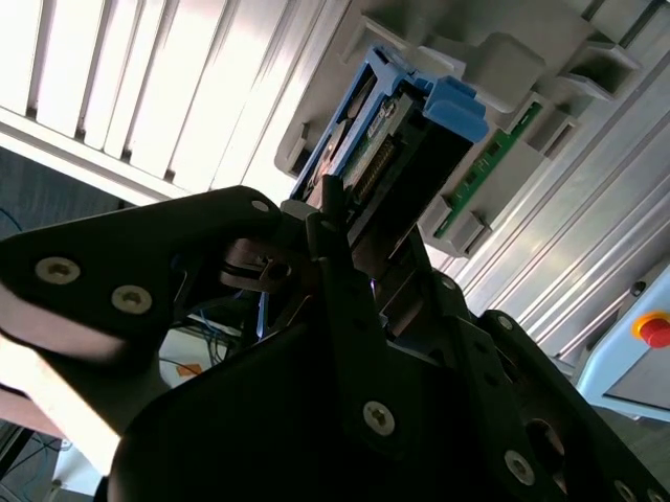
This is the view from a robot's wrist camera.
What's the camera depth reading for the spot at pixel (352, 299), in millimetres? A rough figure will do. 89
Depth ordering question: the spot at pixel (264, 403) in front of the spot at pixel (308, 152) relative to the camera? True or false? true
The spot at pixel (599, 198) is how far from the camera, in millimetres? A rough figure will do. 386
What is the distance between the spot at pixel (521, 58) and the spot at pixel (308, 152), measured point to point, in millimetres? A rough figure will do. 195
Ranking the spot at pixel (528, 147) and the spot at pixel (521, 58) by distance from the camera, which comes out farther? spot at pixel (528, 147)
